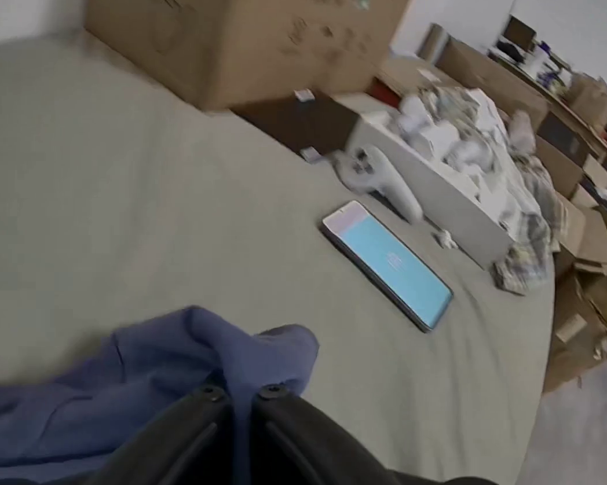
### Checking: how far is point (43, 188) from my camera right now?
Roughly 0.250 m.

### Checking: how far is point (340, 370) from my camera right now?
Roughly 0.250 m.

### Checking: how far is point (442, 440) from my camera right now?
Roughly 0.236 m.

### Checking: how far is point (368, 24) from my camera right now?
Roughly 0.584 m.

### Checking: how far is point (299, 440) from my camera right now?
Roughly 0.071 m.

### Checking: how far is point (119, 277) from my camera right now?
Roughly 0.227 m.

